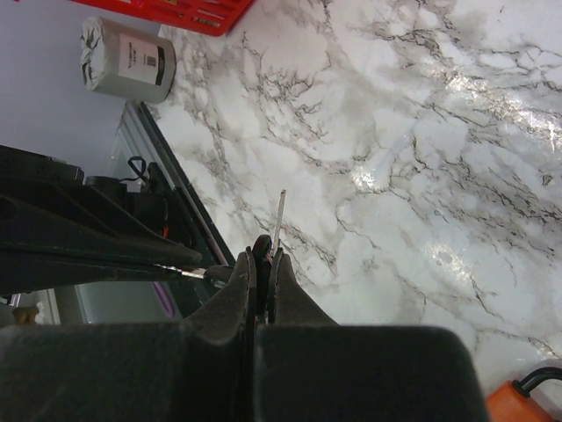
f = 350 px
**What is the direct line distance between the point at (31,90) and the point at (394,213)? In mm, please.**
Straight line: 664 mm.

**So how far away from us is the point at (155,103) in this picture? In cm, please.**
About 59.2 cm.

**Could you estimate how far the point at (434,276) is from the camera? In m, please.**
Looks like 0.260 m.

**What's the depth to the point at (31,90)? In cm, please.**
The depth is 60.4 cm.

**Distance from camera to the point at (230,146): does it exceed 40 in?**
nope

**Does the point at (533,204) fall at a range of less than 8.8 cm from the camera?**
nope

